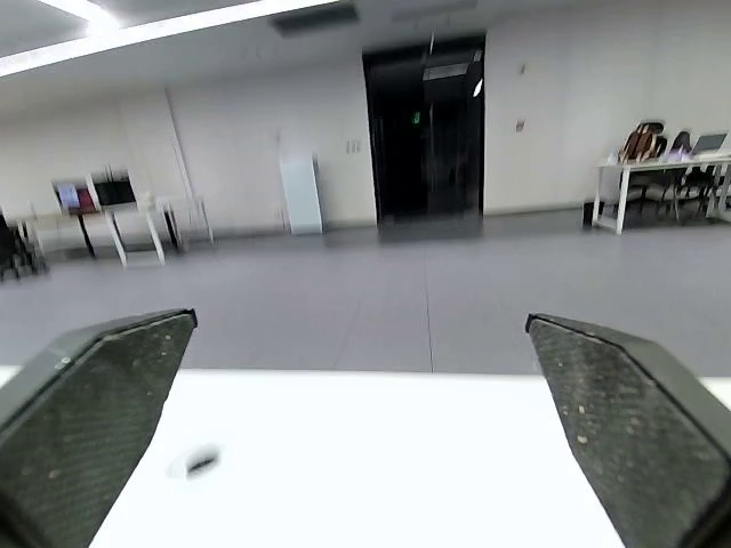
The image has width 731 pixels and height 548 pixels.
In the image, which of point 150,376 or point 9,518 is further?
point 150,376

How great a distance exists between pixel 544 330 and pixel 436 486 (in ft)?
0.803

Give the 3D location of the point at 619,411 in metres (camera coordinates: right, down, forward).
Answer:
(0.047, 0.021, 0.064)

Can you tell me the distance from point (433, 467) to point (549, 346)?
0.842 feet

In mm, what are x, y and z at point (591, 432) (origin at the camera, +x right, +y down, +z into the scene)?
(47, 28, 71)

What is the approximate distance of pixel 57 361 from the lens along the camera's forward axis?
0.058 meters

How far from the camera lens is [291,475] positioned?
30.8 centimetres

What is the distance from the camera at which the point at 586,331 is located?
73 mm

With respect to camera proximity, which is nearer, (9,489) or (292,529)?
(9,489)

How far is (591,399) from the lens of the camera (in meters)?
0.072

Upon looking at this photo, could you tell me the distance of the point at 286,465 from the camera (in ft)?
1.044

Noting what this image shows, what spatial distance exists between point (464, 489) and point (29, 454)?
0.295 m

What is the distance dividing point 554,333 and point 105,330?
0.098 metres

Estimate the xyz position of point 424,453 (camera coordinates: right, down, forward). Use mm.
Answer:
(55, 145, 317)

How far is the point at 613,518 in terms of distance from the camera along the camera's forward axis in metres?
0.065

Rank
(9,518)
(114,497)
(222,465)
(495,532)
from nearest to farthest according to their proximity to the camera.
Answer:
(9,518) < (114,497) < (495,532) < (222,465)

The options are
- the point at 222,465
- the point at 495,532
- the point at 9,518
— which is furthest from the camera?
the point at 222,465

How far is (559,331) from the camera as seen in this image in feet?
0.269

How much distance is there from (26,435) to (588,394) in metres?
0.097

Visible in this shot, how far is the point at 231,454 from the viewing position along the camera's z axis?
0.337m

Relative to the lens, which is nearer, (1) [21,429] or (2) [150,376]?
(1) [21,429]

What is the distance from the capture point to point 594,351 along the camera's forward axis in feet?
0.231

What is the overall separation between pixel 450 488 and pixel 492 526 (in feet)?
0.134
